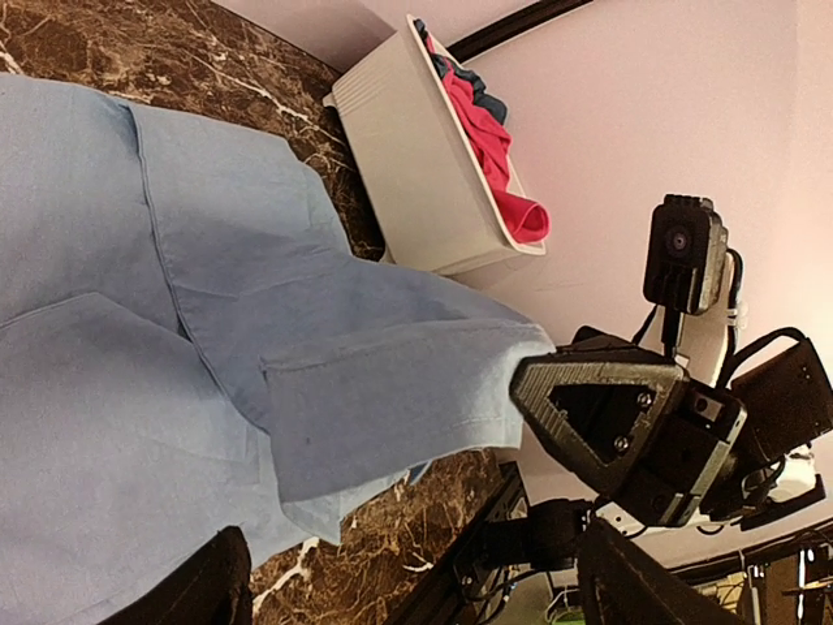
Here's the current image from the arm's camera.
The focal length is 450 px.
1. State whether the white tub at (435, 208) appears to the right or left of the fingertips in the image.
right
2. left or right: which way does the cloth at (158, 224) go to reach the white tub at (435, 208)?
right
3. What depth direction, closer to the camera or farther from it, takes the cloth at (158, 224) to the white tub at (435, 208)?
farther
